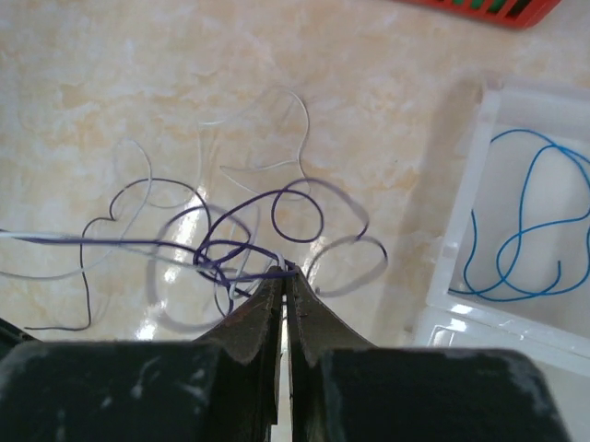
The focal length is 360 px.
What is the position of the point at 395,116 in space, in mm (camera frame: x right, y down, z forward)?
(87, -94, 313)

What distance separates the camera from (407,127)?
1.018 feet

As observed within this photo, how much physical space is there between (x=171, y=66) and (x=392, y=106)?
219mm

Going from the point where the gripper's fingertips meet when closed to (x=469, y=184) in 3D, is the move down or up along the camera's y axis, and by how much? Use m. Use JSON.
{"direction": "up", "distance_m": 0.045}

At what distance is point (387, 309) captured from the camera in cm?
30.0

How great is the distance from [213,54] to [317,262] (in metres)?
0.225

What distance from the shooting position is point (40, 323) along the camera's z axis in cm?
36.1

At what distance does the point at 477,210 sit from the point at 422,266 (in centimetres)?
6.3

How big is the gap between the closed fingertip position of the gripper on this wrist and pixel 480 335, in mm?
141

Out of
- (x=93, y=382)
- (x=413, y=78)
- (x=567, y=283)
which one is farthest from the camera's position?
(x=413, y=78)

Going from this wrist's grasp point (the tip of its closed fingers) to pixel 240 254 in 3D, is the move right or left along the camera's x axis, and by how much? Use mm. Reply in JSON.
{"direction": "left", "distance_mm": 46}

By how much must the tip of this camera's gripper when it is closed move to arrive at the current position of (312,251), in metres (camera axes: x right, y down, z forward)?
(0.019, 0.004, 0.167)

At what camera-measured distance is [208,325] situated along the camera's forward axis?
0.328 metres

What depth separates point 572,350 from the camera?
205 millimetres

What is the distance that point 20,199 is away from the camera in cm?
37.8

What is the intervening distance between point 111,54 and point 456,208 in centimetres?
36.8

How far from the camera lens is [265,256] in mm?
324

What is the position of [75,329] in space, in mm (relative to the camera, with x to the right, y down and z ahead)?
(-217, 104, 353)

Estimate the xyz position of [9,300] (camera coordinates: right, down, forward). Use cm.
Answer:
(-29.6, 8.0, 37.0)

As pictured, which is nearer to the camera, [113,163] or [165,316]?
[165,316]

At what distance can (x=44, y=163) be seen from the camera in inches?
14.81

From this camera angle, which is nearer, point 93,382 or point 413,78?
point 93,382

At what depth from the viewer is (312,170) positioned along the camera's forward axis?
12.69 inches

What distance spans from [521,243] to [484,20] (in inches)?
7.54

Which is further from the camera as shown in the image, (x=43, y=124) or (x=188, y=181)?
(x=43, y=124)

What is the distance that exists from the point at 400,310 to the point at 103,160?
319 millimetres

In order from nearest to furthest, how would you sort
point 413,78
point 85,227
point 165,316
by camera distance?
point 413,78 < point 165,316 < point 85,227
